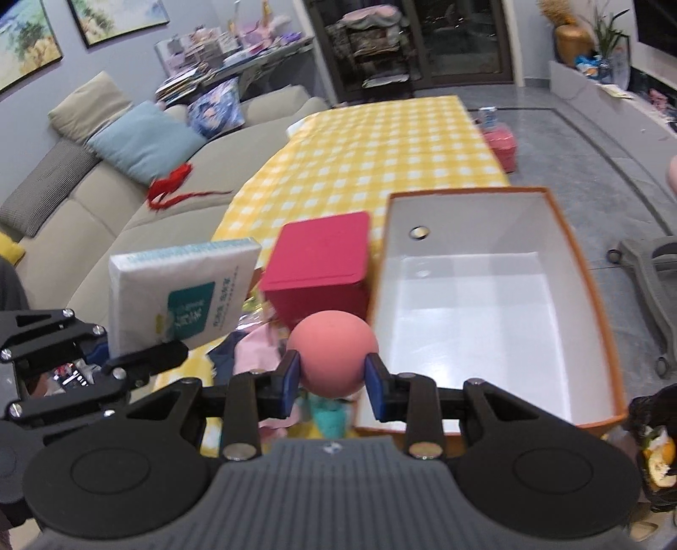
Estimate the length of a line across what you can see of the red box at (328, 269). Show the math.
Real span ≈ 11.7 cm
Edge pixels: (260, 279), (368, 264)
Span in pixels = √((368 − 260)² + (279 − 264)²) = 109 px
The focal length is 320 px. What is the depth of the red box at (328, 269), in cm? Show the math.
Depth = focal length × real span ÷ span in pixels = 320 × 11.7 ÷ 109 = 34.3 cm
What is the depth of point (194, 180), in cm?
97.1
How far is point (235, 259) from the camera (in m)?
0.161
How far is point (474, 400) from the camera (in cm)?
8.2
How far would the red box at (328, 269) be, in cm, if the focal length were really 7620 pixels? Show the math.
Depth = focal length × real span ÷ span in pixels = 7620 × 11.7 ÷ 109 = 817.9 cm
